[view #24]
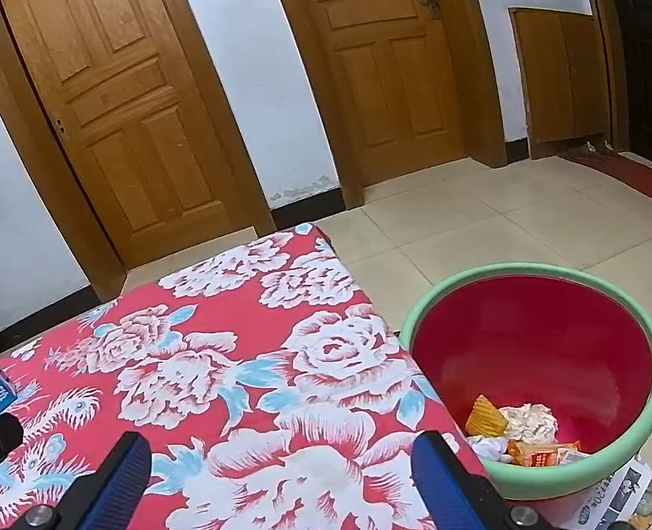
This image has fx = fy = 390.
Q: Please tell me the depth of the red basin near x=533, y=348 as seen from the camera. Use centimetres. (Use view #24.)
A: ~41 cm.
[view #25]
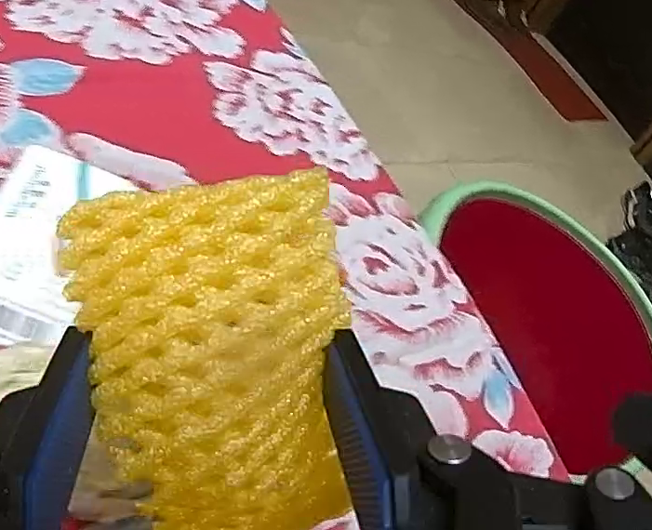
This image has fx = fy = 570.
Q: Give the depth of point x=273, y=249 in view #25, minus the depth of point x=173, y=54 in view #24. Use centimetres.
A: -145 cm.
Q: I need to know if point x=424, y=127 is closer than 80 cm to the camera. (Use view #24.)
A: No.
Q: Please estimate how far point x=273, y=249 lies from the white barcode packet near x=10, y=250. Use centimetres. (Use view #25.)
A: ~12 cm.
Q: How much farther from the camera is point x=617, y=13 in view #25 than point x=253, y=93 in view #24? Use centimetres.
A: 65 cm.
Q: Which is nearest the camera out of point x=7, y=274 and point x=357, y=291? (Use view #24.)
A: Point x=357, y=291.
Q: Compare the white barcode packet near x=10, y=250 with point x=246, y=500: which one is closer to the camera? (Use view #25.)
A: Point x=246, y=500.
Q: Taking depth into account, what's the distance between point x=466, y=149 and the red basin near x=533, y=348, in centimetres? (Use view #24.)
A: ~205 cm.
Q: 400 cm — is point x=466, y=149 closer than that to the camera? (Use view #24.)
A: Yes.
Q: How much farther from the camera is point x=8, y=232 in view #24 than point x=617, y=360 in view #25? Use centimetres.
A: 106 cm.
